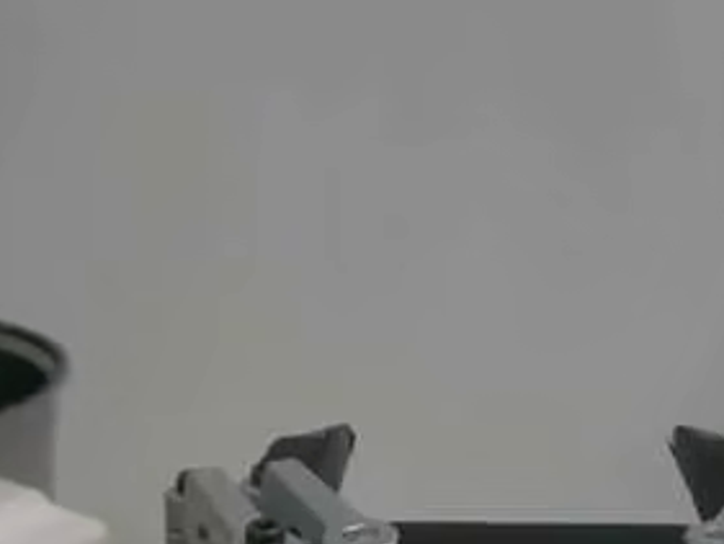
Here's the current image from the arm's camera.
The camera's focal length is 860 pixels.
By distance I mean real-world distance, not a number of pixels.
- line length point <168, 364> to point <251, 45>: 224 millimetres
- point <251, 45> camera range: 578 millimetres
- measured depth of point <168, 364>: 611 millimetres
